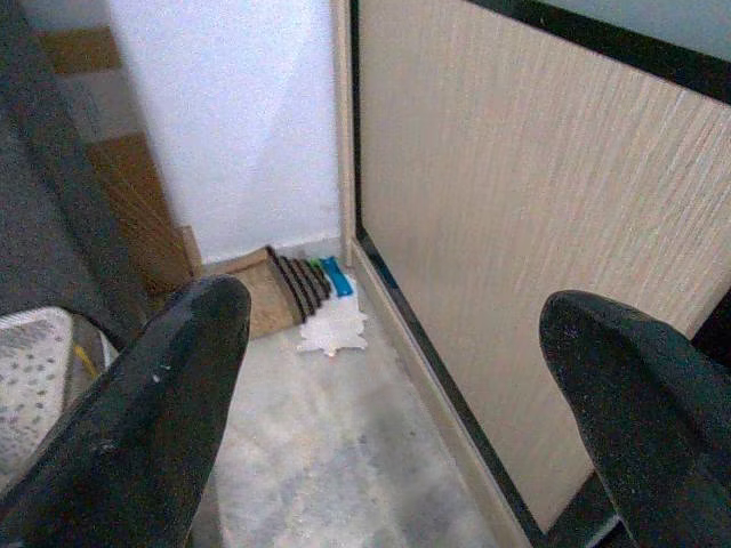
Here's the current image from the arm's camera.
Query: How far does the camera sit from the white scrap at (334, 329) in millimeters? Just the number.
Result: 1038
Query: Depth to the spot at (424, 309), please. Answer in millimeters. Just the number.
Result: 861
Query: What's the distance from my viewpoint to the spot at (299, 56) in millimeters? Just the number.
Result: 899
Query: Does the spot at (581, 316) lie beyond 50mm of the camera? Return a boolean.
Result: true
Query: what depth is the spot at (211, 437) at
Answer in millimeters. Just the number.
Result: 81
